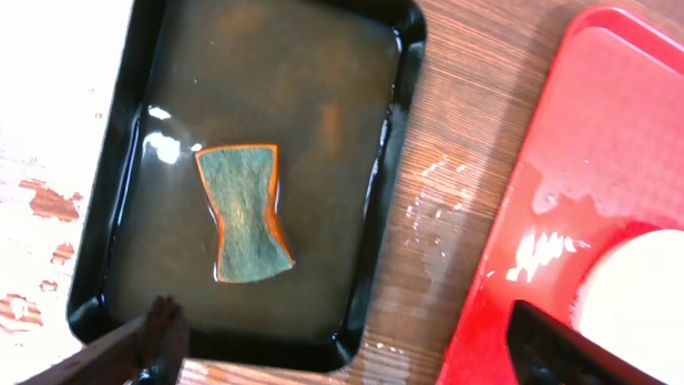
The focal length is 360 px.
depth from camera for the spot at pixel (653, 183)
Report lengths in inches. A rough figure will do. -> Somewhere near 14 inches.
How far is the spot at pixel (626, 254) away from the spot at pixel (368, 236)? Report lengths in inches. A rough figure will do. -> The distance is about 10 inches.
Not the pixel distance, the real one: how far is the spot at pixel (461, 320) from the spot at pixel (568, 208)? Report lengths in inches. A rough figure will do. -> Around 6 inches.
